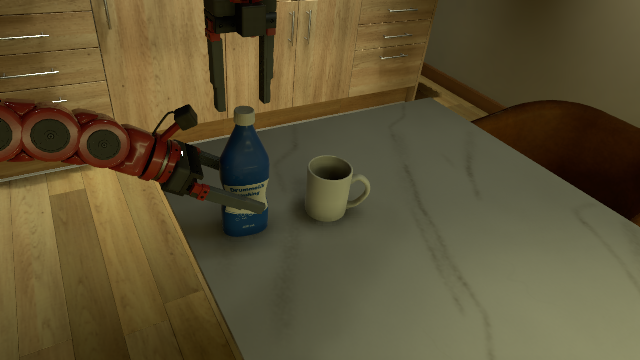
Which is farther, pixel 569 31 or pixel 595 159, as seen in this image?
pixel 569 31

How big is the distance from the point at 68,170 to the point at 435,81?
252.3 cm

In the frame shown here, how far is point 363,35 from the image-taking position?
243.3 centimetres

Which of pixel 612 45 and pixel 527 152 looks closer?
pixel 527 152

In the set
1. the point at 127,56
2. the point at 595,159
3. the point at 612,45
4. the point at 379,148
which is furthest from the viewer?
the point at 612,45

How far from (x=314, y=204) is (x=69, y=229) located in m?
1.40

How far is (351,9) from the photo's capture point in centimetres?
230.0

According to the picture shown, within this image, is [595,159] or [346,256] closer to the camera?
[346,256]

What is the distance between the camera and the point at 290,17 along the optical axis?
2147 mm

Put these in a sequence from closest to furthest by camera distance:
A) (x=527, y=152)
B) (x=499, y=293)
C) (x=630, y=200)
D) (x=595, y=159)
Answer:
1. (x=499, y=293)
2. (x=630, y=200)
3. (x=595, y=159)
4. (x=527, y=152)

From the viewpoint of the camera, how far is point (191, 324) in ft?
4.75

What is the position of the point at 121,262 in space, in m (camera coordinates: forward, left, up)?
(1.634, 0.741, -0.308)

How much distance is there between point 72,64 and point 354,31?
1382 mm

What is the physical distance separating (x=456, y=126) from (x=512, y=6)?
6.400 feet

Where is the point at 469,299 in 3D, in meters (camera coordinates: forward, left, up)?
(0.676, -0.231, -0.185)

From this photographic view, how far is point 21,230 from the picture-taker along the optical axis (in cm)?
171.6

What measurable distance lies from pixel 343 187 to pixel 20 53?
5.164ft

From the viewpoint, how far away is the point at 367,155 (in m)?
0.99

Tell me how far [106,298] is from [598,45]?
8.477ft

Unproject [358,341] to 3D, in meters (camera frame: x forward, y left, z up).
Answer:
(0.598, -0.053, -0.221)

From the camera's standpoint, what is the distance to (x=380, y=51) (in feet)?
8.40

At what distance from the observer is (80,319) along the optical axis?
1.43 metres

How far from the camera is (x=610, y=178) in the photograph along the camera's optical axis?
125.1 cm
